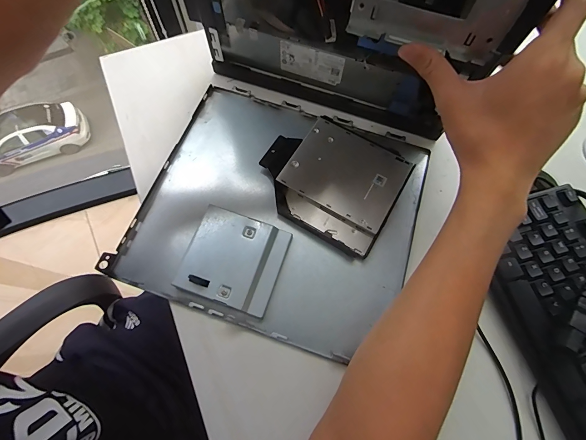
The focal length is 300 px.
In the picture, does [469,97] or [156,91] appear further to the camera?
[156,91]

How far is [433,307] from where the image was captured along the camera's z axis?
21.6 cm

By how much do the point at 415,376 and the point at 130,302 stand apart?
0.51m

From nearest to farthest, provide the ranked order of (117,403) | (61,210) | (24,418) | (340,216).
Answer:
(24,418)
(340,216)
(117,403)
(61,210)

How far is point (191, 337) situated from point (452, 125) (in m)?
0.30

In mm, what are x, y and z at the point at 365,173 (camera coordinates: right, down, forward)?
(84, -53, 351)

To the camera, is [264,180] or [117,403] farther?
[117,403]

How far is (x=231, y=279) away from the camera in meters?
0.30

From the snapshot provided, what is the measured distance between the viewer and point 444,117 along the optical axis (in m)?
0.25

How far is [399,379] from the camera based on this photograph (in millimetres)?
206

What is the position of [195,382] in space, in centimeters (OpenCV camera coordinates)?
(-9.2, 15.2, 28.5)

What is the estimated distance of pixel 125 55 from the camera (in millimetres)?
426

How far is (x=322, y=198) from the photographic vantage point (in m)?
0.34

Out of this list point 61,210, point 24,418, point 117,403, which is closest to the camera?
point 24,418

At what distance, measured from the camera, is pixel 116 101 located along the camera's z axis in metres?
0.40

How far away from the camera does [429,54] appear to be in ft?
0.82

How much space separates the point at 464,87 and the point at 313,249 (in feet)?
0.66

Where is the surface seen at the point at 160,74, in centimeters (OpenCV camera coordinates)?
(-18.1, -19.8, 41.6)

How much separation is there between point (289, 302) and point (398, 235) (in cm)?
14.1

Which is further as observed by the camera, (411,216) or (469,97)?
(411,216)

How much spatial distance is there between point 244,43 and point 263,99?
8.2 cm

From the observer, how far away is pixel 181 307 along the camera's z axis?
308 mm

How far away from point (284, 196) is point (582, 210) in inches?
12.80
